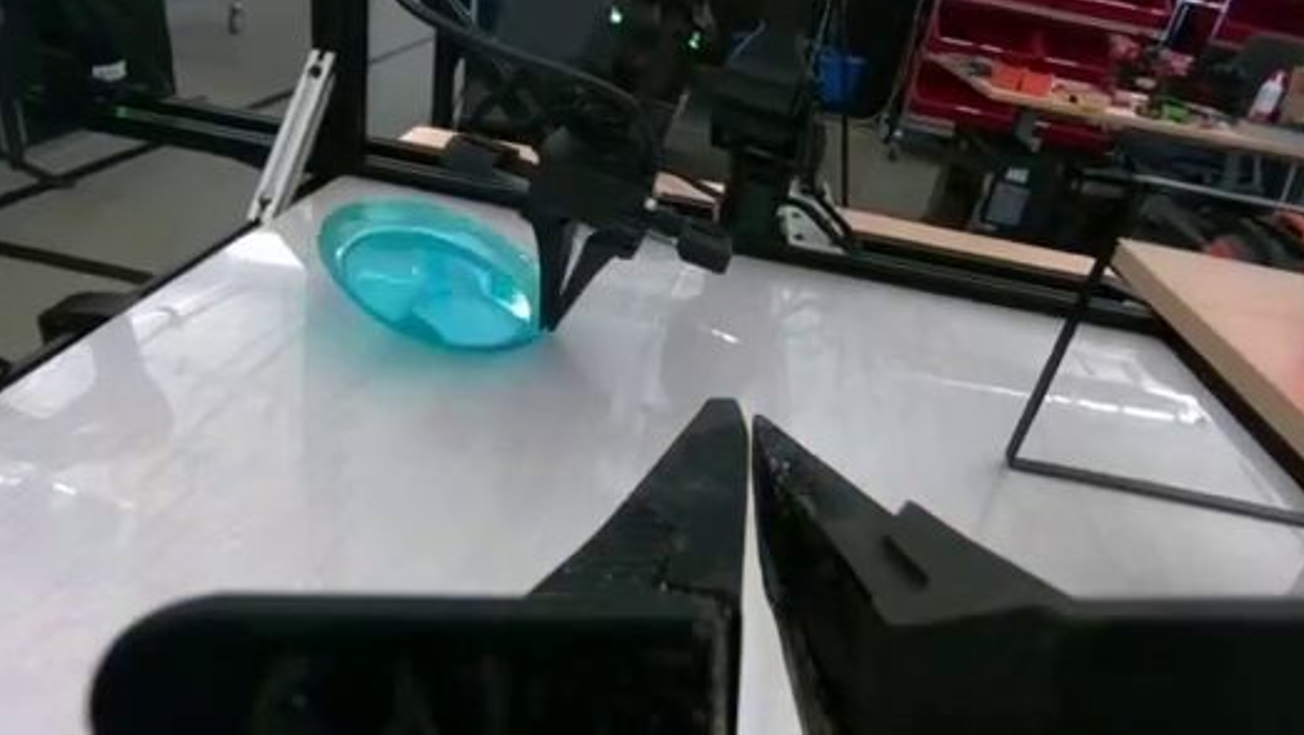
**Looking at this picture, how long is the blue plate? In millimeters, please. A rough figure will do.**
Measured along its longest side, the blue plate is about 141 millimetres.

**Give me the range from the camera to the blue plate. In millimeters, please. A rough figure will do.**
From where the picture was taken, the blue plate is about 501 millimetres away.

